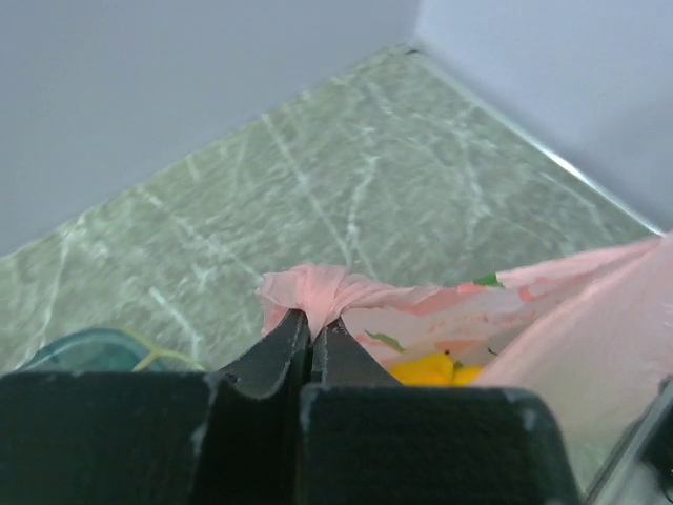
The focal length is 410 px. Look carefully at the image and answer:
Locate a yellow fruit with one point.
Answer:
[431,368]

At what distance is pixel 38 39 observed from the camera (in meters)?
0.419

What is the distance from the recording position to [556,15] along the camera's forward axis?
0.638m

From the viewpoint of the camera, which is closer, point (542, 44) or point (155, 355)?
point (155, 355)

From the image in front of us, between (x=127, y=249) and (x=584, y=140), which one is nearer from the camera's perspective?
(x=127, y=249)

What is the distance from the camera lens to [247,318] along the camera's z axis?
0.536m

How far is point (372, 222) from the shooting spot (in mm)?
621

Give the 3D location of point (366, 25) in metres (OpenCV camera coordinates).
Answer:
(0.057, -0.417, 0.743)

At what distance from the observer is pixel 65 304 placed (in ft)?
1.724

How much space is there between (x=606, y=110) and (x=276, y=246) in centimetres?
57.6

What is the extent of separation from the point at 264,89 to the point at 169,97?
0.169m

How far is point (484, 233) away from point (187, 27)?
0.499m

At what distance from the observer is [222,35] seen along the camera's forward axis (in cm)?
55.9

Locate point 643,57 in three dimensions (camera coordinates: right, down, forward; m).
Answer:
(0.443, -0.284, 0.586)

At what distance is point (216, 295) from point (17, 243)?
0.283 metres

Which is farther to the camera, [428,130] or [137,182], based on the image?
[428,130]

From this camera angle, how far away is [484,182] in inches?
26.58

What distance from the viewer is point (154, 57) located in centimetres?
51.5
